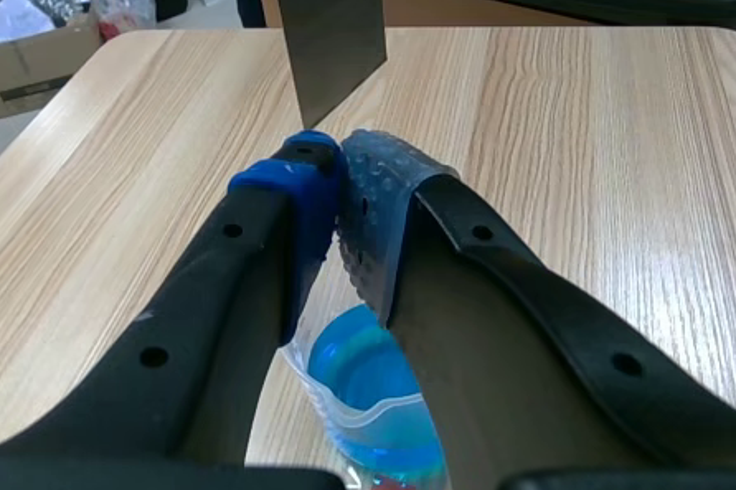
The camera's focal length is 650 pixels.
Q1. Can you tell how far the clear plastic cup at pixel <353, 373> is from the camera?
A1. around 31.8 centimetres

